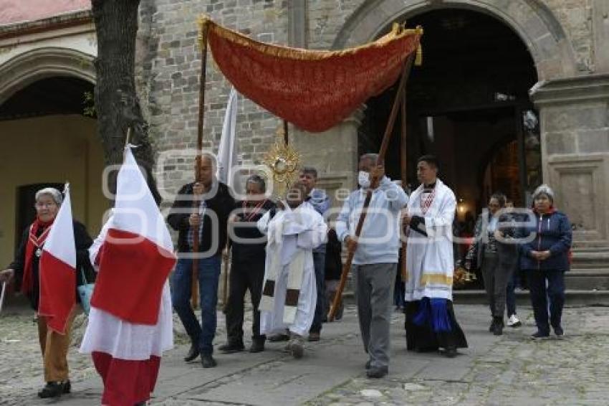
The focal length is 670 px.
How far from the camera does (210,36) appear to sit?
6.04m

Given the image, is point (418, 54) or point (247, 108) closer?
point (418, 54)

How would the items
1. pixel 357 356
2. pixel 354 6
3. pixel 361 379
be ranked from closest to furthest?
pixel 361 379 → pixel 357 356 → pixel 354 6

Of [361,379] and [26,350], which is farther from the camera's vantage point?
[26,350]

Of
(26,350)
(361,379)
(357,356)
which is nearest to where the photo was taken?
(361,379)

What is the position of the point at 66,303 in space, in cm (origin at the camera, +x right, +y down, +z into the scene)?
(-172, 72, 483)

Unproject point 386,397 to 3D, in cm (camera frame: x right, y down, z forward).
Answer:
(54, 128, 444)

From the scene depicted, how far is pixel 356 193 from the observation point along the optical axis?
18.4 ft

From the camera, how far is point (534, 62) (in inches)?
396

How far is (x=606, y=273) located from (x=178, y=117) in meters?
7.49

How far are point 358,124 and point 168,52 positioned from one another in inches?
150

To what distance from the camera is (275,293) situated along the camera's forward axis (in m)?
6.11

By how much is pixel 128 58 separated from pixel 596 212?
6.64m

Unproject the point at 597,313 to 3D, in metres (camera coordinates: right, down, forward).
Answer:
(3.75, 1.41, 8.56)

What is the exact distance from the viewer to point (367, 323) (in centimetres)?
540

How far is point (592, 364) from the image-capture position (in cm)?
546

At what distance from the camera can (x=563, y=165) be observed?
9.68 m

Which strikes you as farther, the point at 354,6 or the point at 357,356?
the point at 354,6

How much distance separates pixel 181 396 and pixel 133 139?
139 inches

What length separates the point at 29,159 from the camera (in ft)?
59.0

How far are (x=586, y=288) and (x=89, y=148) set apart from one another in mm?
12798

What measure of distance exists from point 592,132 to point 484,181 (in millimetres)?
9601

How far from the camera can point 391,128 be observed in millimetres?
5484
